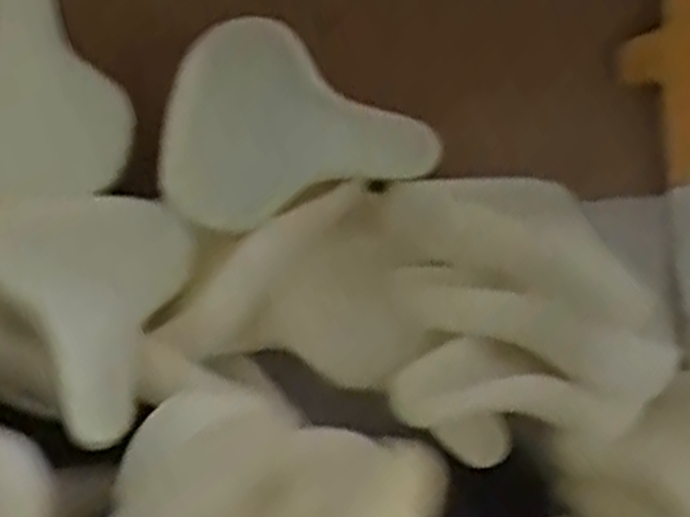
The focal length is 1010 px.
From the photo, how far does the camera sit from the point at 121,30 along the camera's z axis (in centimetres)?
96.7

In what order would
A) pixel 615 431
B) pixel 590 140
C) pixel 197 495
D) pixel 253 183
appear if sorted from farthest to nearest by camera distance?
pixel 590 140
pixel 253 183
pixel 615 431
pixel 197 495

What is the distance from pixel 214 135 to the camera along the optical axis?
91.5 cm

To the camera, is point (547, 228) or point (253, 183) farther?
point (253, 183)

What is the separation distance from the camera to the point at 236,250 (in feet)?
3.06

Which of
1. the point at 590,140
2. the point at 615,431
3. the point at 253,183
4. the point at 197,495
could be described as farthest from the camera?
the point at 590,140

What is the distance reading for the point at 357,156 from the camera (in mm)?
880

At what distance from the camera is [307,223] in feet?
2.99

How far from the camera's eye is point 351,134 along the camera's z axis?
876 mm

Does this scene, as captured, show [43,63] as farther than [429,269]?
Yes

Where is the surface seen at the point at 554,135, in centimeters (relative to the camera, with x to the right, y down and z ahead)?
(21.3, -12.5, 102.3)

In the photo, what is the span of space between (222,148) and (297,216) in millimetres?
91

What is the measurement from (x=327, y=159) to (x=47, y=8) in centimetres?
31.6

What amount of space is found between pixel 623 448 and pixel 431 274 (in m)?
0.21

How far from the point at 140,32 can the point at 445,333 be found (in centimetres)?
40.4

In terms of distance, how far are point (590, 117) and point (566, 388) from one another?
0.29 m

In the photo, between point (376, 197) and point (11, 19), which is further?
point (11, 19)

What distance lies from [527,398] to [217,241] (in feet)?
1.03

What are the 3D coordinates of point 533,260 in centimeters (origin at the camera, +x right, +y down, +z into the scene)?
(15.2, 0.1, 81.3)

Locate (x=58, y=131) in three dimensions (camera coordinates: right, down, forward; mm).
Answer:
(-273, -122, 979)

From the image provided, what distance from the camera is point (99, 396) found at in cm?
82.2

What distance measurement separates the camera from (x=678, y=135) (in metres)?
1.10

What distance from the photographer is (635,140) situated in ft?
3.19
